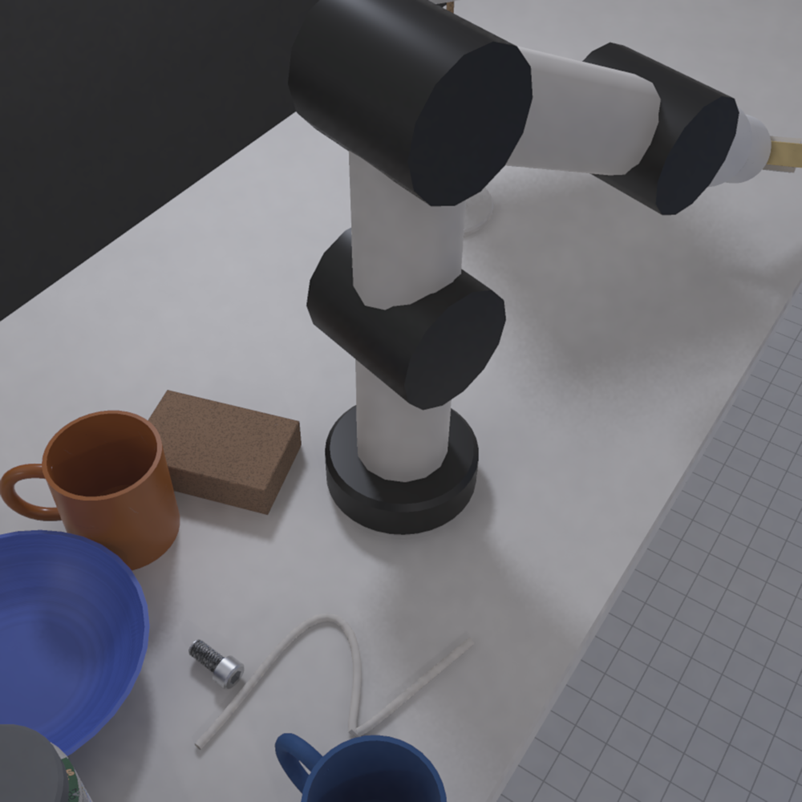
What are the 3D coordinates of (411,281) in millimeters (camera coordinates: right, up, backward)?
(6, 68, -560)

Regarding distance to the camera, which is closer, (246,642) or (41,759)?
(41,759)

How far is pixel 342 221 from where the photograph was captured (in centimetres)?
95.5

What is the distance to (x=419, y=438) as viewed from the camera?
2.179 ft

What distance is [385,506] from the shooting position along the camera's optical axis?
2.240 ft

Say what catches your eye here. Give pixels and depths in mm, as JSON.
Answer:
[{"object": "mug", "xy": [360, 771], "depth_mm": 542}]

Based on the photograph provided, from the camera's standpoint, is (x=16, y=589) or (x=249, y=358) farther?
(x=249, y=358)

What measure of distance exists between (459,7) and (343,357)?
2.137 ft

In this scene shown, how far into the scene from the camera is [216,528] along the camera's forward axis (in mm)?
707

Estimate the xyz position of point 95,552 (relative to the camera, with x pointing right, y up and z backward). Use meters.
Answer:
(-0.201, -0.100, -0.649)

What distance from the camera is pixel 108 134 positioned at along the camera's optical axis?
3.615ft

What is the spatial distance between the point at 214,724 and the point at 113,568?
0.401 ft

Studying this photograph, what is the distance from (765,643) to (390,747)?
4.450 ft

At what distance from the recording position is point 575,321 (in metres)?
0.864

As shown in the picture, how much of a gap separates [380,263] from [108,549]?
267mm

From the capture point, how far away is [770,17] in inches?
49.65

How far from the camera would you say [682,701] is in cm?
162.1

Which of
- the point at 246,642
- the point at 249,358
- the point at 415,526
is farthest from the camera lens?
the point at 249,358
